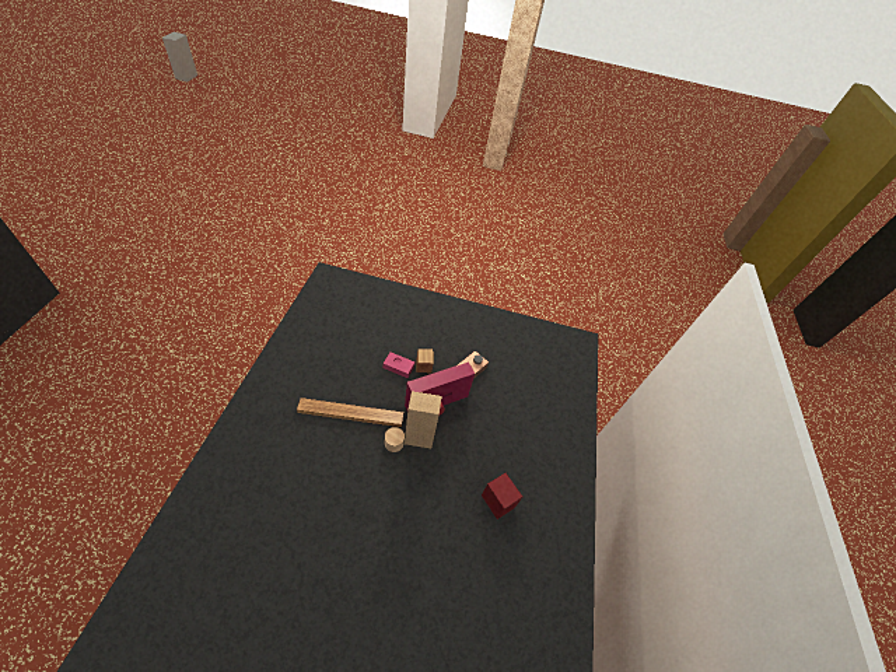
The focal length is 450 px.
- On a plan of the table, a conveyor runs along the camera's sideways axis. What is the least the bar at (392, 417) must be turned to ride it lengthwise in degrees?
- 5 degrees
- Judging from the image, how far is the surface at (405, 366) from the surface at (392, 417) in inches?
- 5 inches
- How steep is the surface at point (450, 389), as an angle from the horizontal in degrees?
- 90 degrees
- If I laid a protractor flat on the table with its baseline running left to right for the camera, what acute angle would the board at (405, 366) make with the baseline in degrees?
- 22 degrees
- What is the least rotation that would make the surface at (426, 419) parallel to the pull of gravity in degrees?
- 1 degree
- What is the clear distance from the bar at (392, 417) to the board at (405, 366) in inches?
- 4 inches
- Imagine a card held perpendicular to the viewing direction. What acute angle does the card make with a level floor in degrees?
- 39 degrees
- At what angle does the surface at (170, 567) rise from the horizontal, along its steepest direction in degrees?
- 0 degrees
